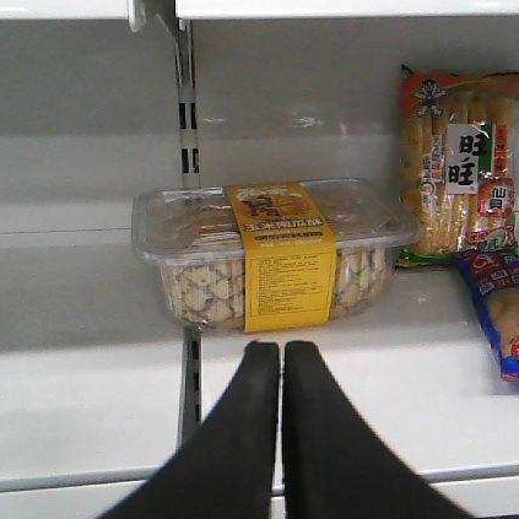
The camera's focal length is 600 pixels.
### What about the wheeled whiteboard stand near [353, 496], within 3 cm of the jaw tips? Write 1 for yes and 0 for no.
0

